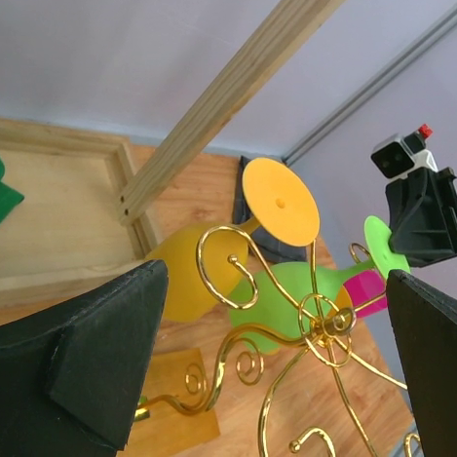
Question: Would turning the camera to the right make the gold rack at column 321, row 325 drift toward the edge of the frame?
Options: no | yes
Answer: no

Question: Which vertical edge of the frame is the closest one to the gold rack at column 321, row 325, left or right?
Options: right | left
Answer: right

